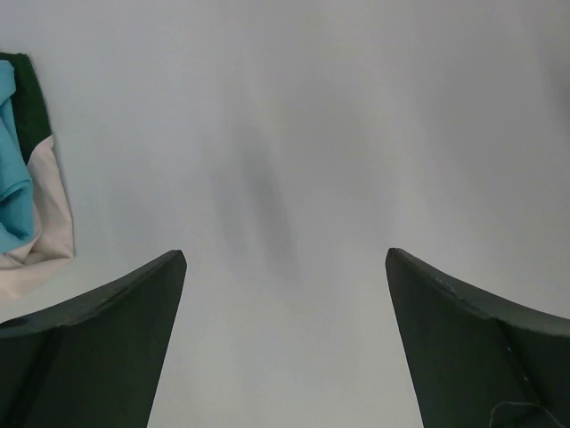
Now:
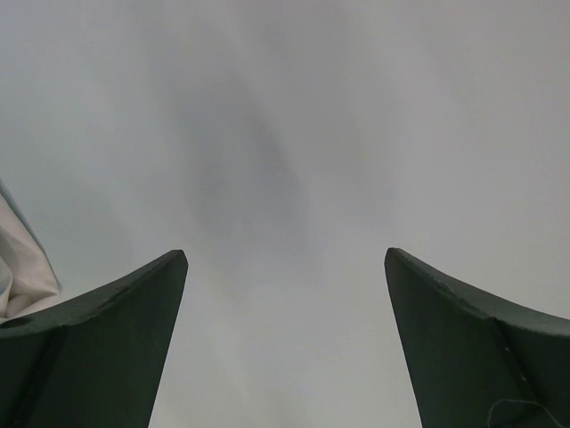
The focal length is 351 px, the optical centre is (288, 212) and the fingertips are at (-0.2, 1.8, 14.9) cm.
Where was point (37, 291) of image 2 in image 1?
[55, 252]
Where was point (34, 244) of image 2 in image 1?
[67, 211]
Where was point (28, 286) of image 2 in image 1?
[48, 246]
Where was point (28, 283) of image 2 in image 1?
[50, 242]
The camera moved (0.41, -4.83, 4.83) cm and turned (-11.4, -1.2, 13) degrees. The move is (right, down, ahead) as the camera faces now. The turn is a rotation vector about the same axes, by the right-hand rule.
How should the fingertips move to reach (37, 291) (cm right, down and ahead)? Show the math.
Same point in image 1: (55, 252)
Lens distortion: small
Without the rotation = (55, 252) rotated by (11.4, 1.2, -13) degrees = (76, 232)
Parallax in y = 232 − 291 = -59 px
Pixels from centre = 232 − 212 = 20 px
Depth = (focal length × move down − pixels from centre × move ahead) / parallax = (351 × (-4.83) − 20 × 4.83) / (-59) = (-1695.33 − 96.6) / (-59) = -1791.93 / (-59) = 30.4 cm
Right of the camera ≈ -22.0 cm
Down from the camera ≈ 7.0 cm
Offset = (right, down, depth) − fingertips = (-22.0, 7.0, 30.4) − (-0.2, 1.8, 14.9) = (-21.8, 5.2, 15.5) cm
Would closing now pinch that exact spot? no
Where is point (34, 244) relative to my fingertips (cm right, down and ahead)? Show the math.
Same point in image 1: (67, 211)
Lens distortion: small
Without the rotation = (67, 211) rotated by (11.4, 1.2, -13) degrees = (73, 191)
Parallax in y = 191 − 244 = -53 px
Pixels from centre = 191 − 212 = -21 px
Depth = (focal length × move down − pixels from centre × move ahead) / parallax = (351 × (-4.83) − (-21) × 4.83) / (-53) = (-1695.33 − (-101.43)) / (-53) = -1593.9 / (-53) = 30.1 cm
Right of the camera ≈ -22.0 cm
Down from the camera ≈ 2.9 cm
Offset = (right, down, depth) − fingertips = (-22.0, 2.9, 30.1) − (-0.2, 1.8, 14.9) = (-21.8, 1.1, 15.2) cm
Would closing now pinch that exact spot? no
